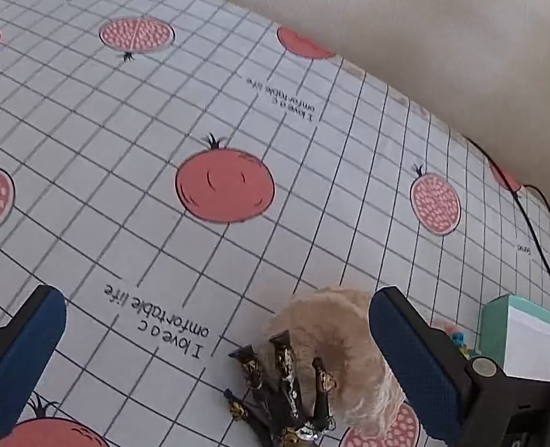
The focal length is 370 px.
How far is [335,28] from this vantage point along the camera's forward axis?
16.16 inches

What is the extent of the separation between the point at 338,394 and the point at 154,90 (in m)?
0.26

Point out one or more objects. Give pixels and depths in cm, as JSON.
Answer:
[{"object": "scrunchie", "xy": [342, 348], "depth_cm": 18.9}, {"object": "gridded worktop", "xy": [98, 134], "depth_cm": 23.7}]

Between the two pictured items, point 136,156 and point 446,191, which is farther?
point 446,191

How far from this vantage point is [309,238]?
259 mm

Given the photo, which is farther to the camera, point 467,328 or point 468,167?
point 468,167

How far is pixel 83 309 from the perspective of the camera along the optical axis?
18.6 cm

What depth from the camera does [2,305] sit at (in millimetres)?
167

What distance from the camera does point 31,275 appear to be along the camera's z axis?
18.1cm

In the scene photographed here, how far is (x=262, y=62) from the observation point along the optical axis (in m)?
0.33

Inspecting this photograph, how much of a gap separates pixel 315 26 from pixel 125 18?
0.789 ft

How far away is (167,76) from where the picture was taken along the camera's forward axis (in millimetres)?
280

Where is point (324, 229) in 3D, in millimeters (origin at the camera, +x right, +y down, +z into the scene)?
(36, 5, 266)

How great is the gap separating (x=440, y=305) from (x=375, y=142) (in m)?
0.16

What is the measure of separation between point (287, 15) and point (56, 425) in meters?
0.48

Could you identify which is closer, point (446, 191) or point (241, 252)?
point (241, 252)

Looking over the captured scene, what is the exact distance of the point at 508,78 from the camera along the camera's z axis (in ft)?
1.21

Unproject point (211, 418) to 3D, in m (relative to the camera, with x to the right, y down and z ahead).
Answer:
(-0.032, 0.113, 0.186)
